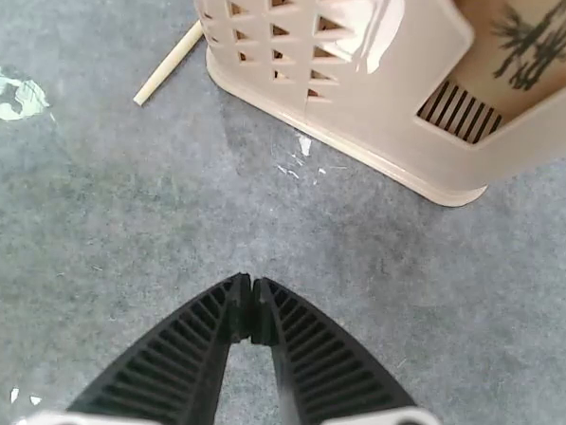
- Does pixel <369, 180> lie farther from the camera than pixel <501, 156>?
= Yes.
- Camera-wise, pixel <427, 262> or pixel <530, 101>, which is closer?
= pixel <530, 101>
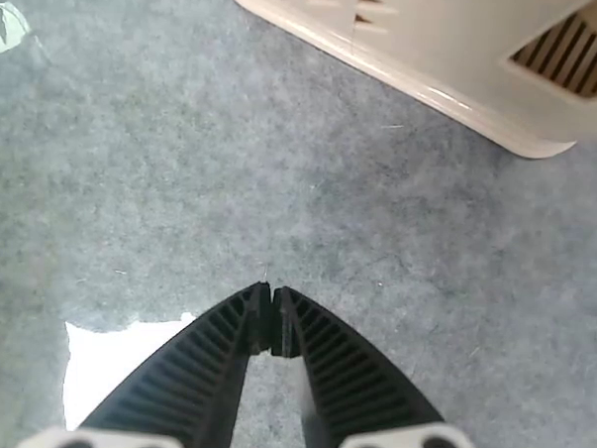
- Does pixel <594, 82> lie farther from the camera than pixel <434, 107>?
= No.
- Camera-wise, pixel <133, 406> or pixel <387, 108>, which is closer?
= pixel <133, 406>
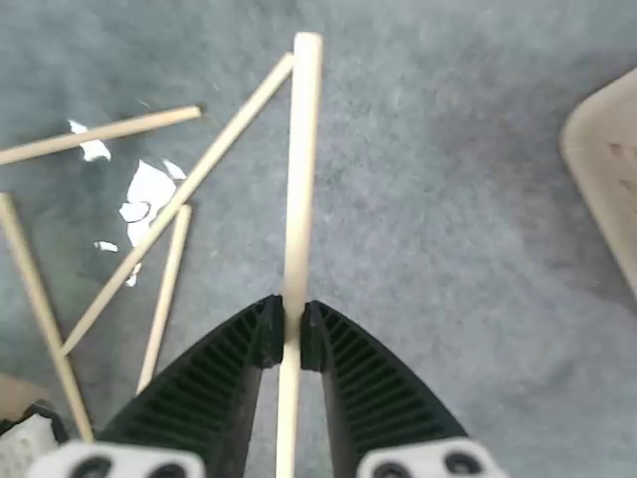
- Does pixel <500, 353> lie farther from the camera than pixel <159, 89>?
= Yes.
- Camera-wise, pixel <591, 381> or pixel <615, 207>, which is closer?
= pixel <615, 207>
